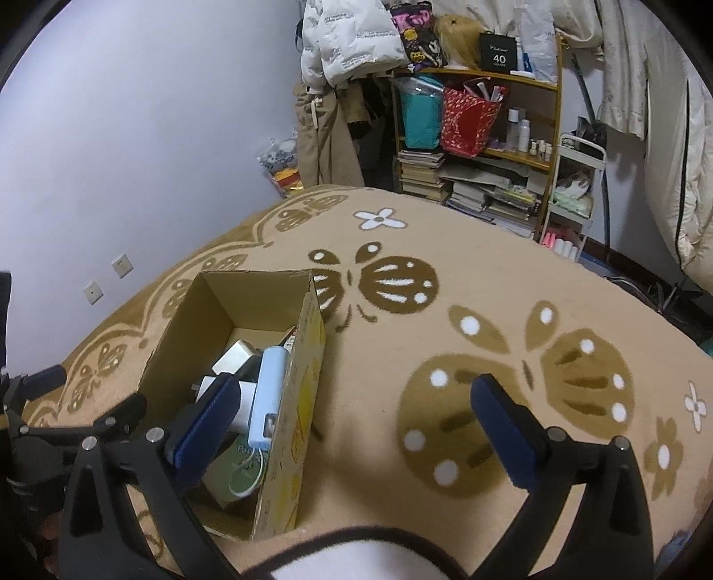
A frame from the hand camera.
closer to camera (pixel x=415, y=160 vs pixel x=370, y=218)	pixel x=370, y=218
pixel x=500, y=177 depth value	936 mm
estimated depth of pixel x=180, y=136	863 mm
